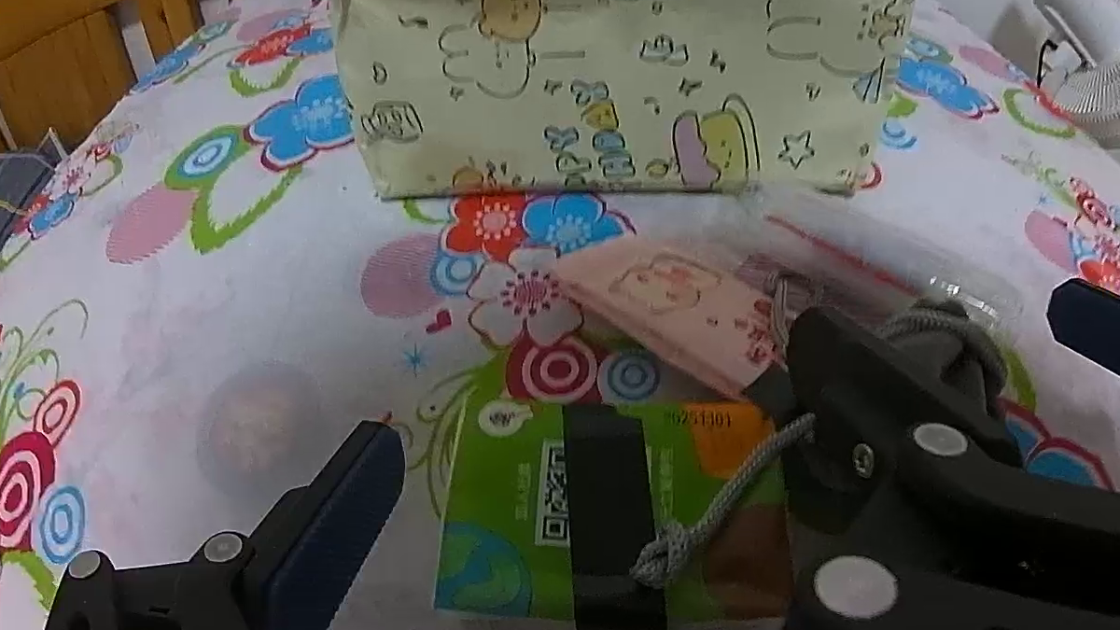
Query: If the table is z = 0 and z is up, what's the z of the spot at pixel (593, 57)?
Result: 0.060 metres.
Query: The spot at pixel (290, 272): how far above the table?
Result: 0.000 metres.
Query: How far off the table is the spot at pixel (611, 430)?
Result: 0.024 metres.
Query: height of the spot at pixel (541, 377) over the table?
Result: 0.000 metres.
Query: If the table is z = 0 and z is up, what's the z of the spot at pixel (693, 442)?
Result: 0.023 metres.
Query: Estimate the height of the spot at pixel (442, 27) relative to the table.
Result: 0.073 metres.
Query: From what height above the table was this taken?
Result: 0.137 metres.
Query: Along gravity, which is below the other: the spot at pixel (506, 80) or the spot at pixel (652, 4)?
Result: The spot at pixel (506, 80).
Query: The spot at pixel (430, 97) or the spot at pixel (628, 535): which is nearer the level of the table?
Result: The spot at pixel (628, 535).
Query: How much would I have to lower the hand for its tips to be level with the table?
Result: 0.020 metres.
